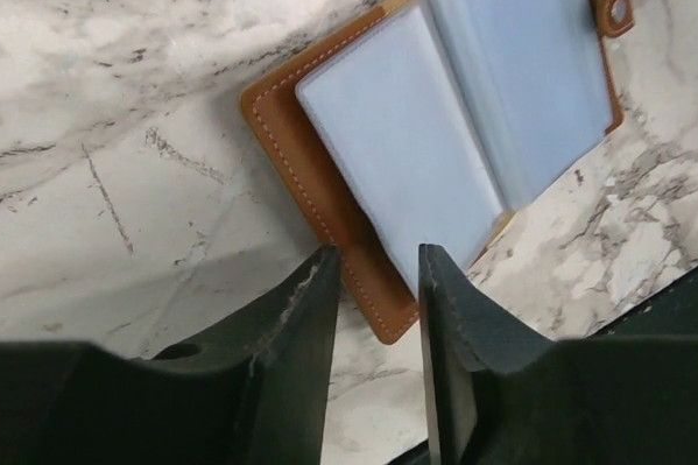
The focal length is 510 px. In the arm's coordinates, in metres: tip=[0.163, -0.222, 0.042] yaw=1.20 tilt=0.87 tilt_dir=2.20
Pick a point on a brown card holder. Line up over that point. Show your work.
Brown card holder: at (272, 110)
Going straight down, the gripper lands at: (353, 241)
Error right in the picture ≈ -0.025 m
Error up in the picture ≈ 0.042 m
Picture right, in the arm's axes = (cos(yaw), sin(yaw)) = (cos(1.20), sin(1.20)) = (0.362, 0.932)
Picture up, in the arm's axes = (-sin(yaw), cos(yaw)) = (-0.932, 0.362)
Move = error right × picture right + error up × picture up = -0.025 × (0.362, 0.932) + 0.042 × (-0.932, 0.362) = (-0.048, -0.008) m
Target = tip + move = (0.163, -0.222) + (-0.048, -0.008) = (0.115, -0.230) m
Length of the move = √((-0.048)² + (-0.008)²) = 0.049 m
Lined up to begin with (within 0.02 m)? 0.049 ≥ 0.02, so no
